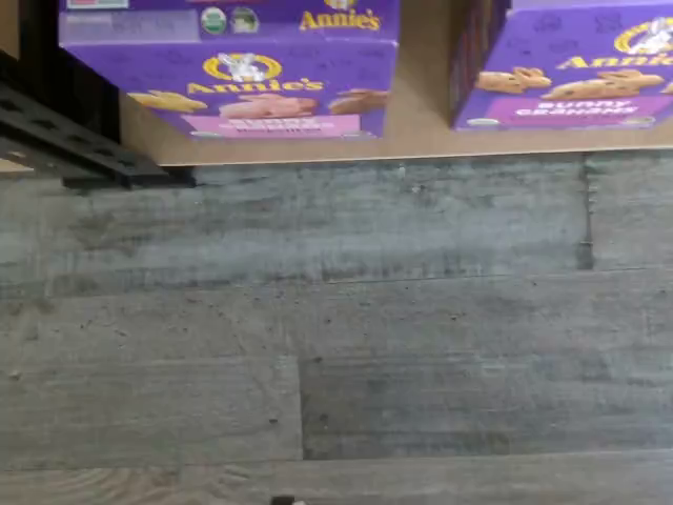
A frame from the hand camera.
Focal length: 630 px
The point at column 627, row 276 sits 0.509 metres from the camera.
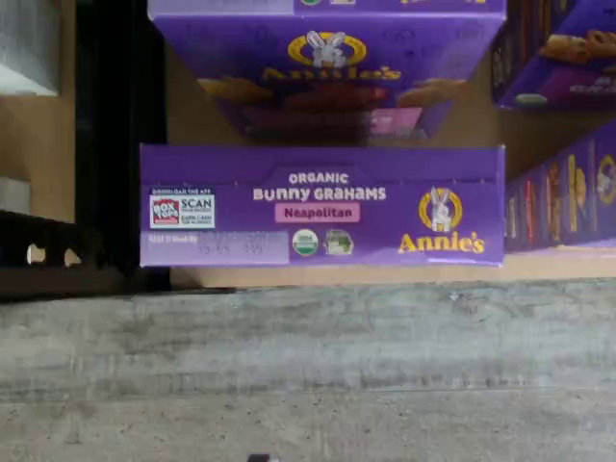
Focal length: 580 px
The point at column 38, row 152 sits 0.433 metres from the camera.
